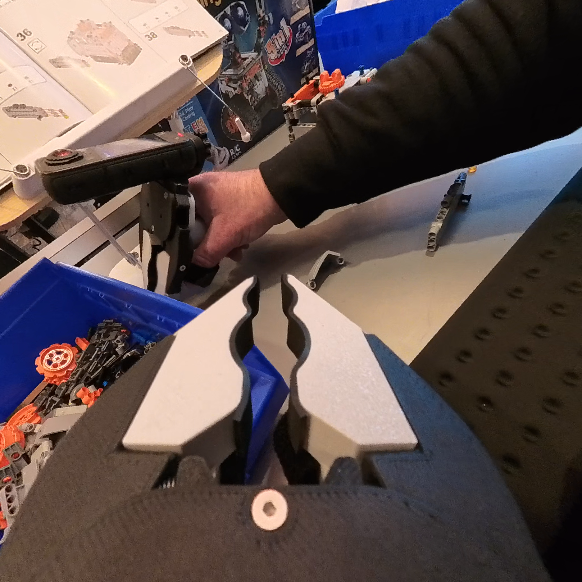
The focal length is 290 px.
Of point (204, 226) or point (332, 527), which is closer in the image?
point (332, 527)

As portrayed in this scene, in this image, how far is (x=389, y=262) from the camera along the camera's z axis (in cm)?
29.4

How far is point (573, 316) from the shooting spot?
197 mm

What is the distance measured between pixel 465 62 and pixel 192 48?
0.27m

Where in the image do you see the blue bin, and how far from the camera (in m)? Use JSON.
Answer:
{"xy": [20, 311], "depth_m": 0.283}

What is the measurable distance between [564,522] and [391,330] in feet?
0.46

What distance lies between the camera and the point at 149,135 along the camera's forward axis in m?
0.24

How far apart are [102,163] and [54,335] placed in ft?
0.73

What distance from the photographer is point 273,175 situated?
0.27 m

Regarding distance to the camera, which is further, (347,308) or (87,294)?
(87,294)

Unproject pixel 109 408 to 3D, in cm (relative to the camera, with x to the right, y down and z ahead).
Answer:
(-4.5, 2.9, 6.6)

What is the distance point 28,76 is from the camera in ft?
0.81

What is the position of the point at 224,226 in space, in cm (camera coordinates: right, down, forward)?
(-6.4, -6.1, 27.8)

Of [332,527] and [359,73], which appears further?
[359,73]

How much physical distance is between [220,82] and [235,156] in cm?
11.0

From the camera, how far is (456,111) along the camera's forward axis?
23.2cm

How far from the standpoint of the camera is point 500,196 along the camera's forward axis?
1.008 feet

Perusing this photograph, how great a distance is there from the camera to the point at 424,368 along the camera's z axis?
0.667ft
